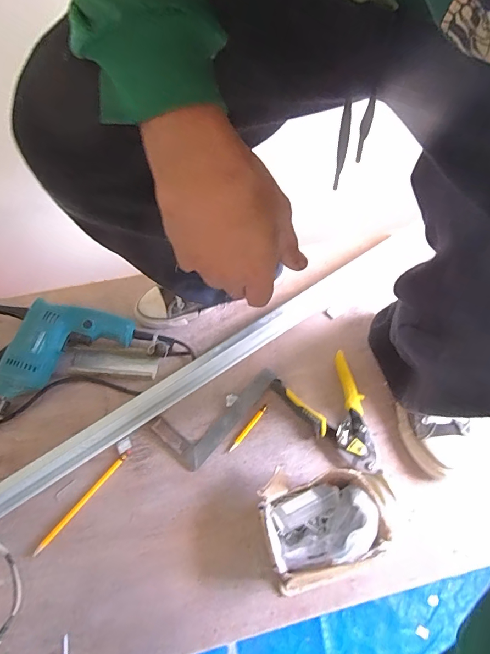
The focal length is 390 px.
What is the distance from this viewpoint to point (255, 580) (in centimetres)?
49.7

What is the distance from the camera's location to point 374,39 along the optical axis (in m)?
0.316

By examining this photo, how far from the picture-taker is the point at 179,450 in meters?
0.581

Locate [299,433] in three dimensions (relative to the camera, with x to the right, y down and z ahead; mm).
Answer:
(85, 166, 603)

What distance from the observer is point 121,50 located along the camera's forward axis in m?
0.234

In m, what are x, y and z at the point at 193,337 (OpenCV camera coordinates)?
(-0.093, 0.018, 0.695)

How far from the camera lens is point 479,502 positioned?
522 millimetres

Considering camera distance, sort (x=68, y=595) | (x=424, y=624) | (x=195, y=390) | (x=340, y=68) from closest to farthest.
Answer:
1. (x=340, y=68)
2. (x=68, y=595)
3. (x=195, y=390)
4. (x=424, y=624)

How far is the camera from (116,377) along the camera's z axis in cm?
63.8

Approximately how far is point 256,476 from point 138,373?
249 mm

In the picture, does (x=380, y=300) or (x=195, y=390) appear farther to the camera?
(x=380, y=300)

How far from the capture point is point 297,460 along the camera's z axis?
22.92 inches

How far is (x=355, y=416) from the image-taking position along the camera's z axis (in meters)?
0.605

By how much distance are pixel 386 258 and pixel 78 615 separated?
2.461 ft

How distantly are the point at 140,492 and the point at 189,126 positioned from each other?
0.493m

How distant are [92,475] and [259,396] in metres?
0.277

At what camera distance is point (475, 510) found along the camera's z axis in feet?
1.693

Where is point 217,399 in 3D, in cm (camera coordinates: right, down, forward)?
(-4.4, 11.9, 62.9)

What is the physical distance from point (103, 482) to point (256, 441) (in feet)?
0.755

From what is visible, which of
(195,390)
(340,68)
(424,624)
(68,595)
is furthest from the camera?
(424,624)

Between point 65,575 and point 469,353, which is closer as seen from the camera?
point 469,353

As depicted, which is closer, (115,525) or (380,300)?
(115,525)

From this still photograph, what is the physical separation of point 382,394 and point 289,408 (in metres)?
0.160
